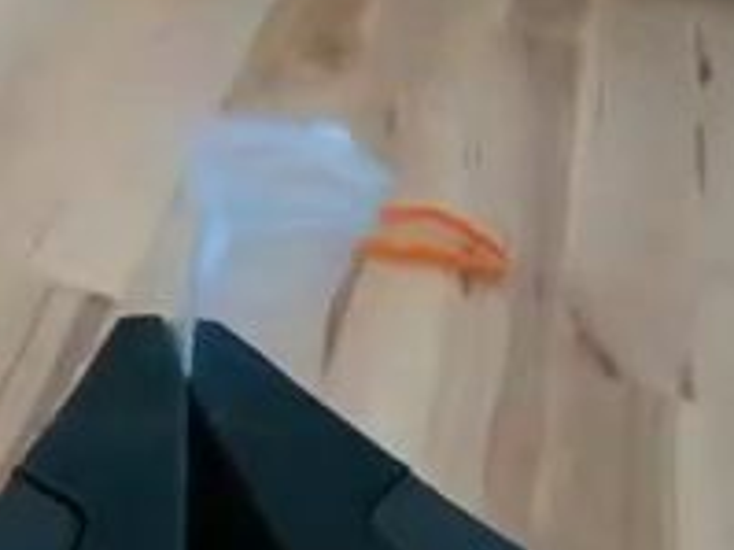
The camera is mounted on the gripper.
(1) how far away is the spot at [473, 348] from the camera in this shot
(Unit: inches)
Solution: The depth is 15.8 inches.
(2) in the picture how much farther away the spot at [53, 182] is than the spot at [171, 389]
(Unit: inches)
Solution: The gap is 13.1 inches.
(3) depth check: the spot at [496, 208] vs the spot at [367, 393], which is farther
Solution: The spot at [496, 208] lies farther out.
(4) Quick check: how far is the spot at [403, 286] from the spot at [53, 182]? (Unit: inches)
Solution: It's about 5.0 inches.
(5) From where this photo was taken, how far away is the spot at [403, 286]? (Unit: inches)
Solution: About 16.4 inches.
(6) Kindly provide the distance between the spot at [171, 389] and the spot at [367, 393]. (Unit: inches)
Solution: About 11.4 inches.
